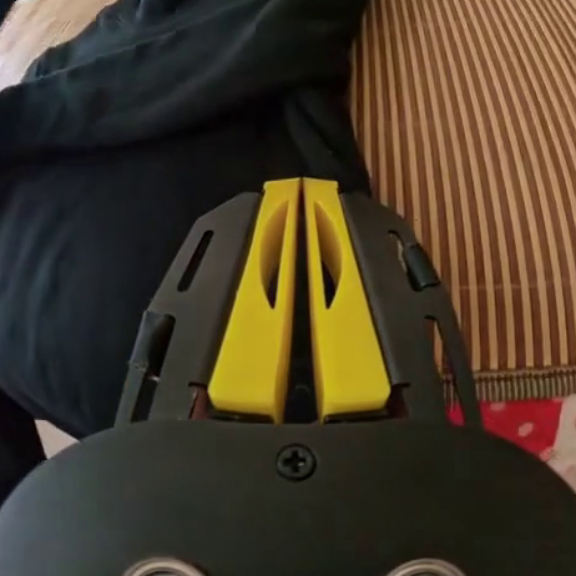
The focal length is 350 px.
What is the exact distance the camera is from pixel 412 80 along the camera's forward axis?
0.201 metres

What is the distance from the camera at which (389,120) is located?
202 millimetres

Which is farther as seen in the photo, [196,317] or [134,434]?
[196,317]

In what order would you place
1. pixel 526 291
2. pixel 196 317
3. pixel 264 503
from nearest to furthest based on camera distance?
1. pixel 264 503
2. pixel 196 317
3. pixel 526 291

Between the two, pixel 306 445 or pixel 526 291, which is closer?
pixel 306 445

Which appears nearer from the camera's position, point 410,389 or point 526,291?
point 410,389

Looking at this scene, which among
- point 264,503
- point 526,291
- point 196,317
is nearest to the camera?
point 264,503

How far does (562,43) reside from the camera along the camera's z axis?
16.3 cm

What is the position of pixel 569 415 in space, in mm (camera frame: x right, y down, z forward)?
(139, 75, 141)

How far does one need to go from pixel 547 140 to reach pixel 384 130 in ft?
0.348

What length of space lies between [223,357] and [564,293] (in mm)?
172

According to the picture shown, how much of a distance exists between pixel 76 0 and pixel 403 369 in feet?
2.875

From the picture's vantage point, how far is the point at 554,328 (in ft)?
0.485

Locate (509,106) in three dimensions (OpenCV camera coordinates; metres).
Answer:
(0.144, -0.107, 0.173)

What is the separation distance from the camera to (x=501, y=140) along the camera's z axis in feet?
0.567

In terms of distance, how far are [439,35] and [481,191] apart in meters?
0.138

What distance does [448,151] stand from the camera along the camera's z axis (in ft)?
0.605

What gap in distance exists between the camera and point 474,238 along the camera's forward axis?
171mm

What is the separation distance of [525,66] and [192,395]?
0.886 ft

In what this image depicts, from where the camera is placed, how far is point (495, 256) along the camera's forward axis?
0.166 meters

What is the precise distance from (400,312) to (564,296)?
0.135 m

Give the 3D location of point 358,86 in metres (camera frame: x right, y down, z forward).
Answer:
(0.051, -0.141, 0.215)

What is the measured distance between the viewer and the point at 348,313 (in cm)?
8.0
